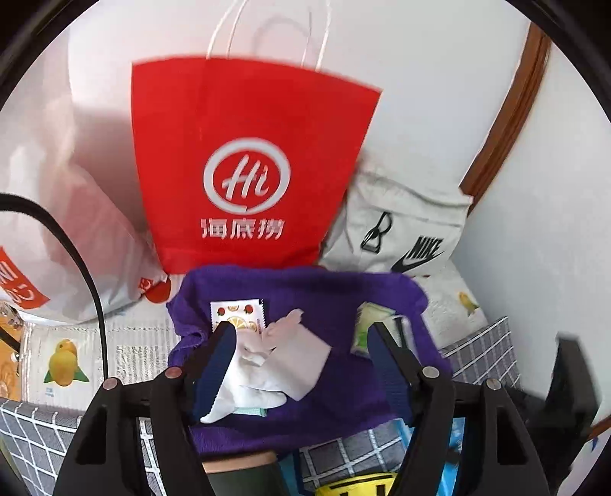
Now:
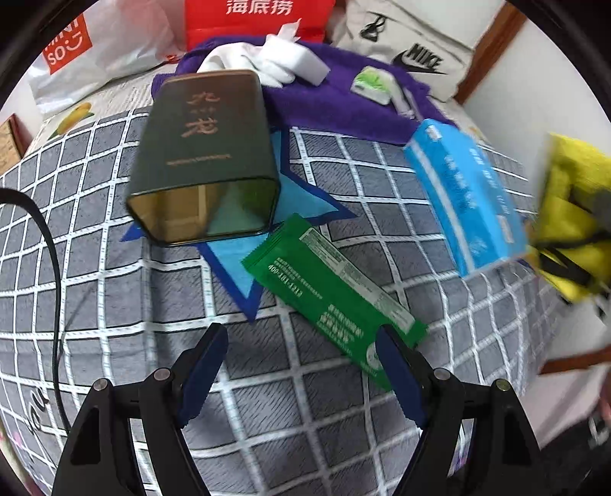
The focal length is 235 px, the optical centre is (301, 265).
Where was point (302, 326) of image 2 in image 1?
out of view
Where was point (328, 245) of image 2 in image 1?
out of view
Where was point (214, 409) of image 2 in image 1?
out of view
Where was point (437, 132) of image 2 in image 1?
hidden
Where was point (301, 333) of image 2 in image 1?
out of view
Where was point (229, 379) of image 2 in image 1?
out of view
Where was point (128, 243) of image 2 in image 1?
out of view
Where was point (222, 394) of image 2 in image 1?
out of view
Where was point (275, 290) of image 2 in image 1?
out of view
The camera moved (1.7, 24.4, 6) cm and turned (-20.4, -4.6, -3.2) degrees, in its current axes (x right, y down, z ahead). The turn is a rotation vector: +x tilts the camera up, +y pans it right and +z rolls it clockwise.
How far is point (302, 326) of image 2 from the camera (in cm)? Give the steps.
Match in image 1: out of view, so can't triangulate
Estimated depth ~ 13.7 cm
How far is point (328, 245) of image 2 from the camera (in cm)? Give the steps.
Match in image 1: out of view, so can't triangulate
Estimated depth ~ 15.9 cm
